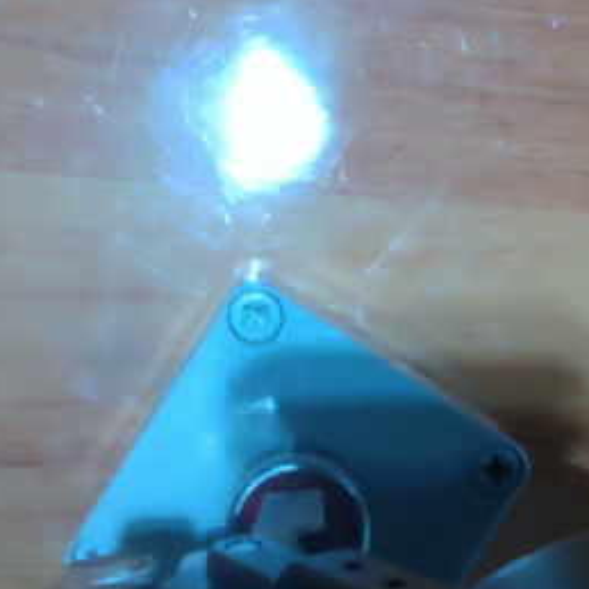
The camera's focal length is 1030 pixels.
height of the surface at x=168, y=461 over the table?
Roughly 9.2 cm.
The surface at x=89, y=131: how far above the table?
Roughly 0.0 cm.
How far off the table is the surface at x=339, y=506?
Roughly 10.4 cm.
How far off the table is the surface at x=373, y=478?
Roughly 9.1 cm.
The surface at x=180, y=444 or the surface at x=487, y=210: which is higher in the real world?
The surface at x=180, y=444.
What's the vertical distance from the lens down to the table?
Roughly 29.9 cm.
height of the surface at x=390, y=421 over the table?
Roughly 8.6 cm.
